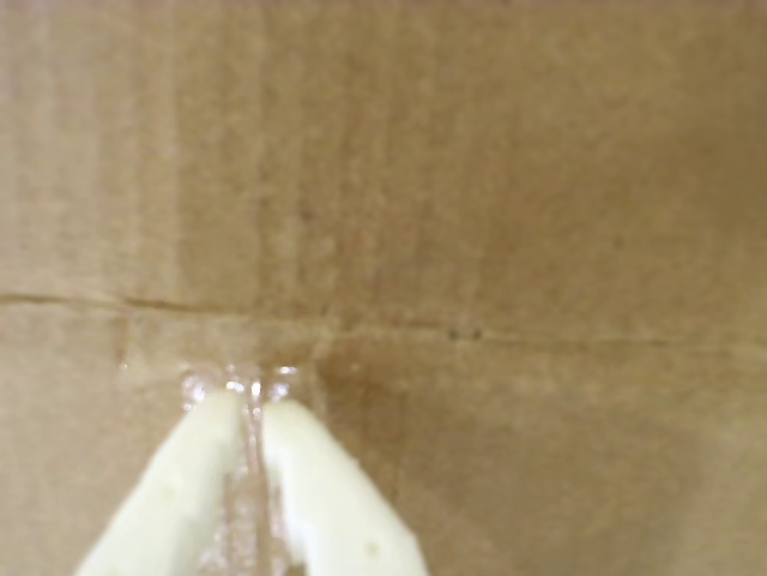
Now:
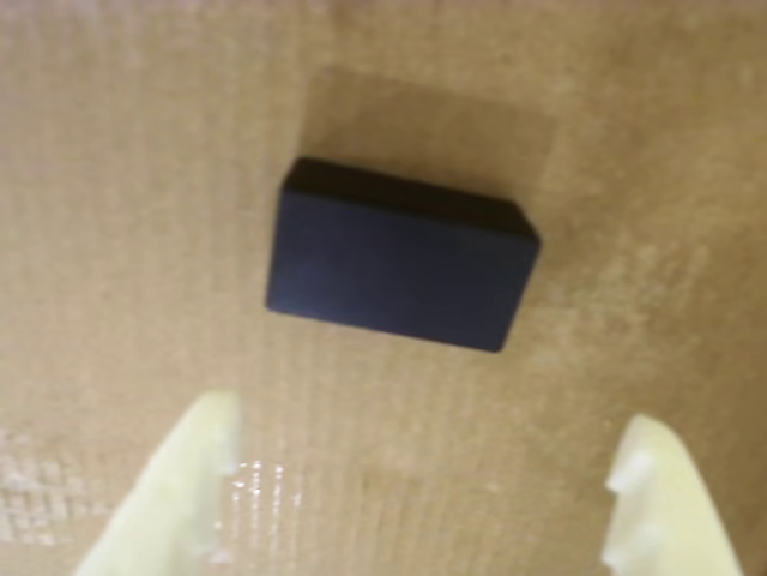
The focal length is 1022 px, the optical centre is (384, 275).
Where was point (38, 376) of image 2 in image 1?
out of view
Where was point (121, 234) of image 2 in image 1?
out of view
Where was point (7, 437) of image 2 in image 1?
out of view
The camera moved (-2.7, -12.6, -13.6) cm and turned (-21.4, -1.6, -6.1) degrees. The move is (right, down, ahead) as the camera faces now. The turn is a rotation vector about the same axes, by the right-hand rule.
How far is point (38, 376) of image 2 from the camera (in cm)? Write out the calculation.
Same point in image 1: out of view, so can't triangulate
Estimated depth ≈ 16.8 cm
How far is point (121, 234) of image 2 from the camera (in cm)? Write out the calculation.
Same point in image 1: out of view, so can't triangulate
Estimated depth ≈ 15.1 cm
